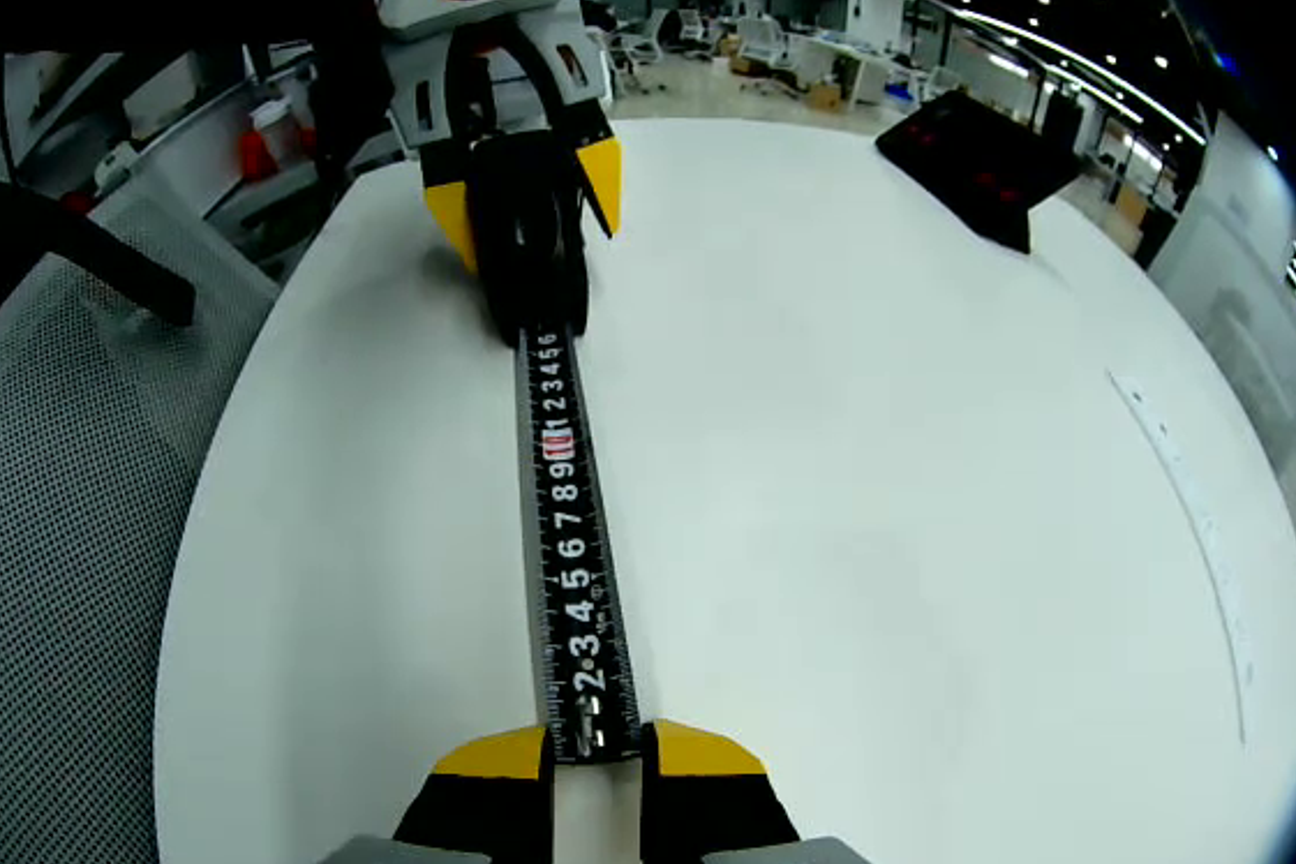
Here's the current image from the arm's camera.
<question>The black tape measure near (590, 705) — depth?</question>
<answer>11.9 cm</answer>
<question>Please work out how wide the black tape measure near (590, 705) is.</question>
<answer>2.5 cm</answer>
